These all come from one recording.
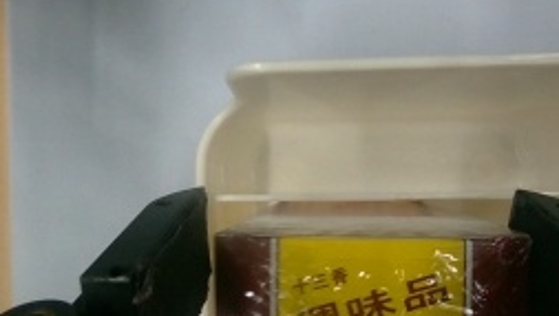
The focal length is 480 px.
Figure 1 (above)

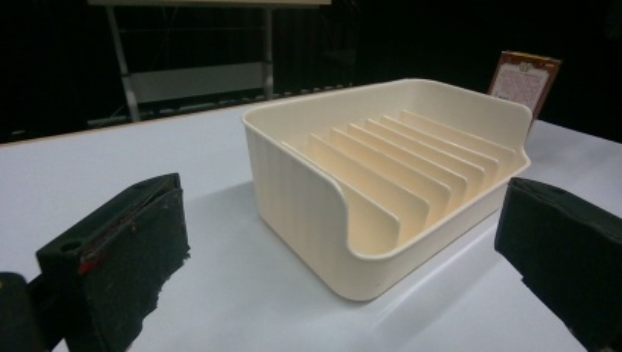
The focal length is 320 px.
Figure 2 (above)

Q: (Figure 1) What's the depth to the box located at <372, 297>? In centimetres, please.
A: 8.4 centimetres
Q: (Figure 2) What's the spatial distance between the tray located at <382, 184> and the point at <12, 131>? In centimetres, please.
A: 182.7 centimetres
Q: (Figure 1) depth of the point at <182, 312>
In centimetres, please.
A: 8.3 centimetres
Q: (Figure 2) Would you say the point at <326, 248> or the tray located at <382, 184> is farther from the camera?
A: the tray located at <382, 184>
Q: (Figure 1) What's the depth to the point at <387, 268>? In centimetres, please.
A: 8.3 centimetres
